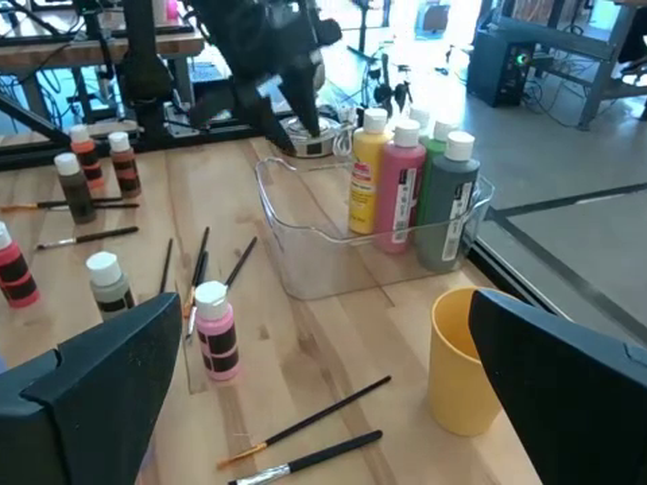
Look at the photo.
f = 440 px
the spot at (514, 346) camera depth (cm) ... 9.3
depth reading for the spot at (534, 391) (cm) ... 8.7
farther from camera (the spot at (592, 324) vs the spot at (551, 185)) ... spot at (551, 185)
